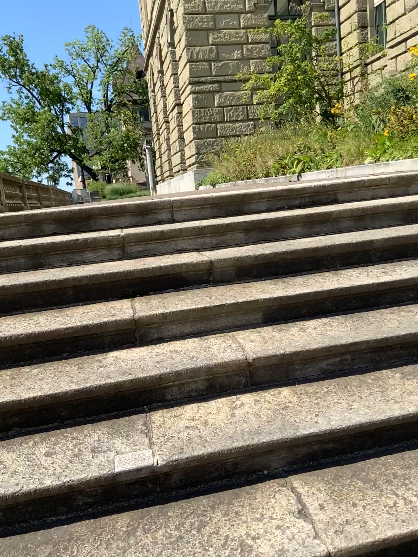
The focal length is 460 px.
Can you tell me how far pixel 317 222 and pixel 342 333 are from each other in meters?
0.98

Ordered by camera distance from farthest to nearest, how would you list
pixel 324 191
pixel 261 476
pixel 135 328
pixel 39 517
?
pixel 324 191, pixel 135 328, pixel 261 476, pixel 39 517

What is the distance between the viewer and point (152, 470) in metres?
1.41

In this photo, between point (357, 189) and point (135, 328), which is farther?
point (357, 189)

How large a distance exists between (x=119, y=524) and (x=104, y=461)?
0.59ft

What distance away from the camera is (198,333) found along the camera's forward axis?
2010mm

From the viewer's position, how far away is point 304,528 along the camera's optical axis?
48.8 inches

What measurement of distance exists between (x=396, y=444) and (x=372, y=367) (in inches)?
13.7

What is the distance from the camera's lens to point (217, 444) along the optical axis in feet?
4.71

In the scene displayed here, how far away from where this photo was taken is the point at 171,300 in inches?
81.1

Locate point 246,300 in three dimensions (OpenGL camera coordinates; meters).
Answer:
(0.17, -0.13, -2.08)

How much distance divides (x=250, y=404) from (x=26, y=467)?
76cm

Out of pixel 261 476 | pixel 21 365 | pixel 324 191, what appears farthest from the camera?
pixel 324 191

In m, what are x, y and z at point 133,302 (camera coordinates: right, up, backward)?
(-0.34, -0.13, -2.07)

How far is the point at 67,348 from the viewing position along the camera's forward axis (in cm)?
194

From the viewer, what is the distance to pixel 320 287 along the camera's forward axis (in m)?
2.14

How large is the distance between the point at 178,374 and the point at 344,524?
0.73 meters

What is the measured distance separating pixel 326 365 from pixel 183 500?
78cm

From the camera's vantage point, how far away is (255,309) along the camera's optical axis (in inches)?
82.1

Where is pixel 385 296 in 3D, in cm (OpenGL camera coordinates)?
(83, -11, -217)

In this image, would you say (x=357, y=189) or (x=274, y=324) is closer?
(x=274, y=324)

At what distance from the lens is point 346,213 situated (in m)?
2.76
